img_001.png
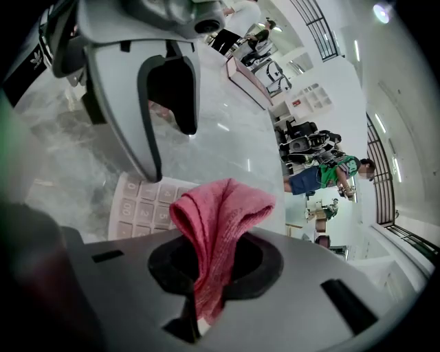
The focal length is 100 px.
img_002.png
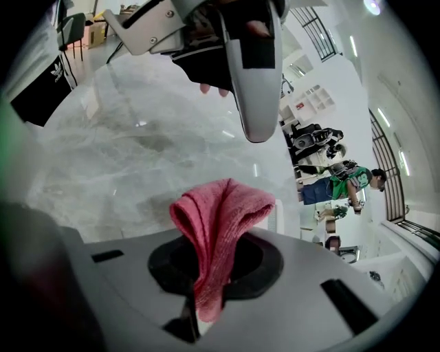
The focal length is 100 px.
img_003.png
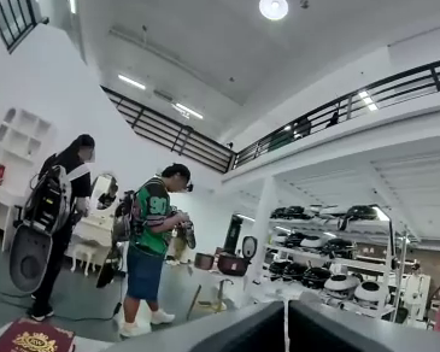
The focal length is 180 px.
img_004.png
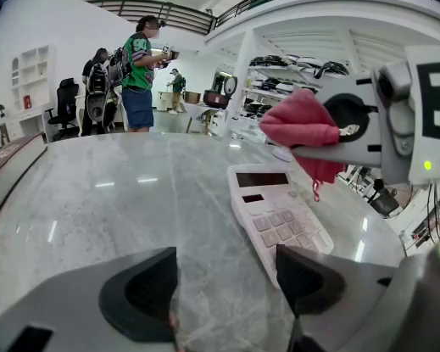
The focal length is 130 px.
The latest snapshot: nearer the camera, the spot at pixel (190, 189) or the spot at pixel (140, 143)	spot at pixel (190, 189)
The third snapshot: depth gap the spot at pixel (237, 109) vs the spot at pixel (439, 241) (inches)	174.6
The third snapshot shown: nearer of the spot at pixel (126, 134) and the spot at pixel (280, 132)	spot at pixel (126, 134)
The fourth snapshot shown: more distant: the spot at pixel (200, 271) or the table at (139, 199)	table at (139, 199)
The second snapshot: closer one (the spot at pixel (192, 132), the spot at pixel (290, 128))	spot at pixel (192, 132)
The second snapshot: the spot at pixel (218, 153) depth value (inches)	7.3
